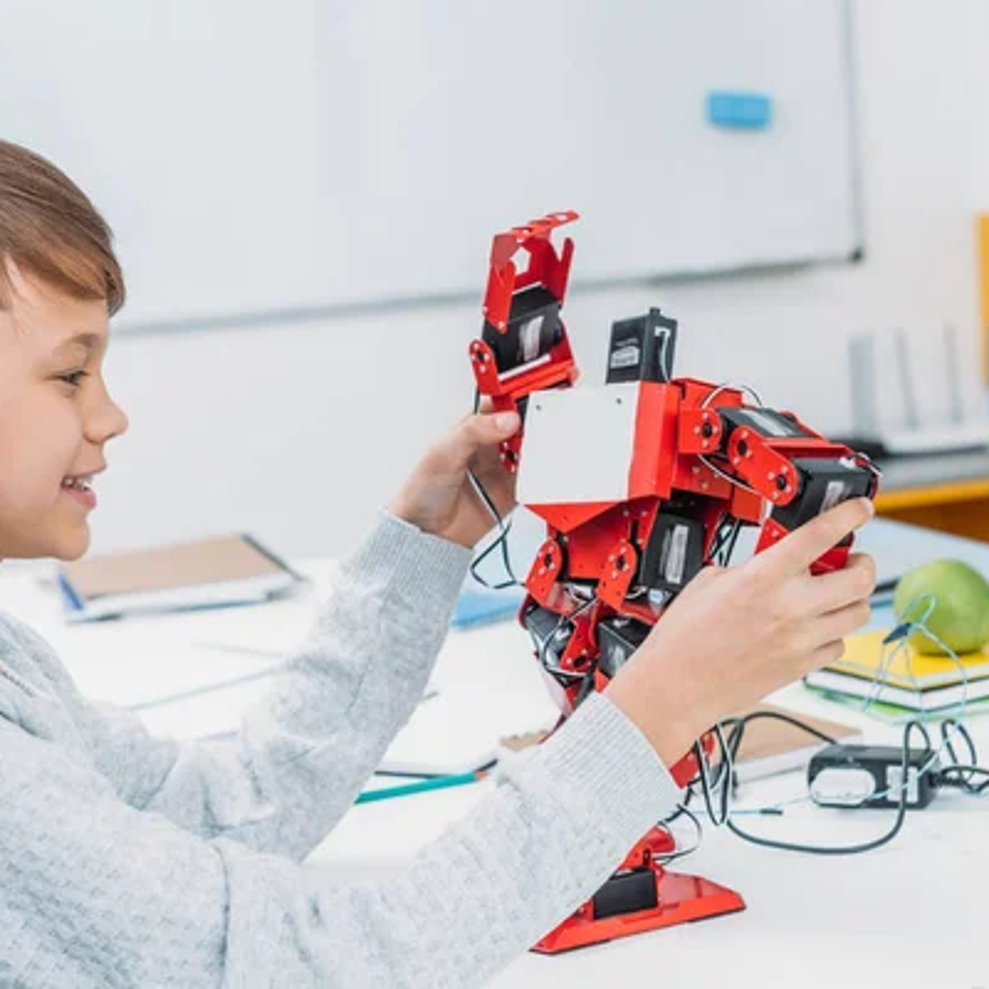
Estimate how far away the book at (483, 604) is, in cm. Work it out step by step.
Opposite edges: (455, 607), (519, 607)
Real size across the line of sight: about 7.4 cm
Size in pixels = 519 - 455 = 64 px
Focal length: about 1660 px
Distance from the camera = focal length * real size / size in pixels = 1660 * 7.4 / 64 = 191.9 cm
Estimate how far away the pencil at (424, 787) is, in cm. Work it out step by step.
Opposite edges: (355, 800), (478, 776)
Real size across the line of sight: about 10.5 cm
Size in pixels = sqrt((478 - 355)^2 + (800 - 776)^2) = 125 px
Distance from the camera = focal length * real size / size in pixels = 1660 * 10.5 / 125 = 139.4 cm
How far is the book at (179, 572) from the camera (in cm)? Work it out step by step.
Opposite edges: (62, 600), (298, 574)
Real size across the line of sight: about 30.1 cm
Size in pixels = sqrt((298 - 62)^2 + (600 - 574)^2) = 237 px
Distance from the camera = focal length * real size / size in pixels = 1660 * 30.1 / 237 = 210.8 cm
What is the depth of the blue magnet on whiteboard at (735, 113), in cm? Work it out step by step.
Opposite edges: (705, 110), (772, 112)
Real size across the line of sight: about 13.8 cm
Size in pixels = sqrt((772 - 705)^2 + (112 - 110)^2) = 67 px
Distance from the camera = focal length * real size / size in pixels = 1660 * 13.8 / 67 = 341.9 cm
